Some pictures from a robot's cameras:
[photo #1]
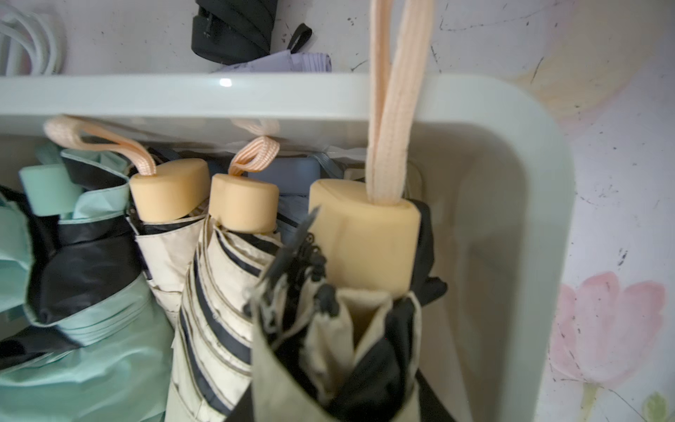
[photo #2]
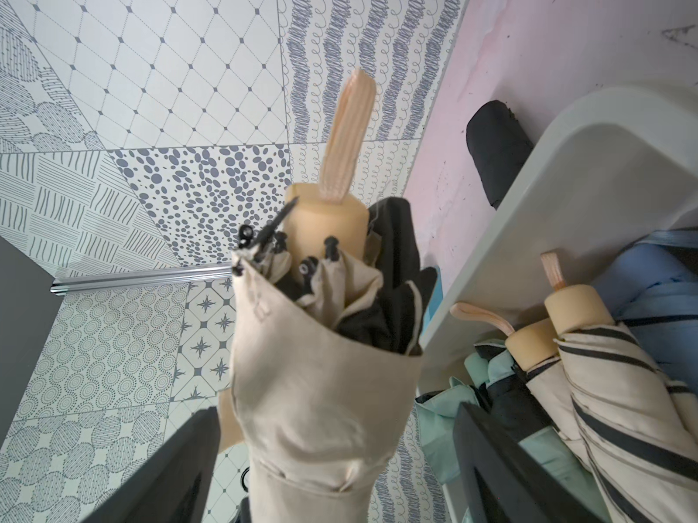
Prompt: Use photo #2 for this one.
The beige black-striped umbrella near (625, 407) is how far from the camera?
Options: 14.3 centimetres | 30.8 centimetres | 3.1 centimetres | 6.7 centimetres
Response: 14.3 centimetres

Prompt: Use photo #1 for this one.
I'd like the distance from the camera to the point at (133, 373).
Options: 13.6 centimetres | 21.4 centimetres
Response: 13.6 centimetres

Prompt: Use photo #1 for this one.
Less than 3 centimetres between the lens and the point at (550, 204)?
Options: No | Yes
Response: No

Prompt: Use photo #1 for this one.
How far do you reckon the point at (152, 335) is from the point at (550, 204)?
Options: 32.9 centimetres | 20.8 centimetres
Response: 20.8 centimetres

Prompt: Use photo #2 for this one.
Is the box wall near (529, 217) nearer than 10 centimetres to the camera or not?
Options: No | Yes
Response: No

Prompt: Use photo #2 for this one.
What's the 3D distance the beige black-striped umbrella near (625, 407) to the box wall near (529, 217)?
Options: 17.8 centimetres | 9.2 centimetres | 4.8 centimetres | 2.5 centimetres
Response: 9.2 centimetres

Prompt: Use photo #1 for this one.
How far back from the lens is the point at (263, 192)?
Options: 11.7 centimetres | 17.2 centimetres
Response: 11.7 centimetres

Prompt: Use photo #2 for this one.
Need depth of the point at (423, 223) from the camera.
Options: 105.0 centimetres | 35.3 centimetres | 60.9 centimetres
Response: 60.9 centimetres

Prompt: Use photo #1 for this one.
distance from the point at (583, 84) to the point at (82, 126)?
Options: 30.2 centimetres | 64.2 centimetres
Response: 30.2 centimetres

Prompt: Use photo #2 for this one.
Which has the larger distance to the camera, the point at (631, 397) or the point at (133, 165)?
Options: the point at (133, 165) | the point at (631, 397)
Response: the point at (133, 165)

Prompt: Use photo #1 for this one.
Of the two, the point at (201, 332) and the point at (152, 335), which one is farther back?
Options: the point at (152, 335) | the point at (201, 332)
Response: the point at (152, 335)

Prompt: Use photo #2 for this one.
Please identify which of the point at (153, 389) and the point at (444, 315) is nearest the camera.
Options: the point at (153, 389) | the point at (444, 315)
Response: the point at (444, 315)

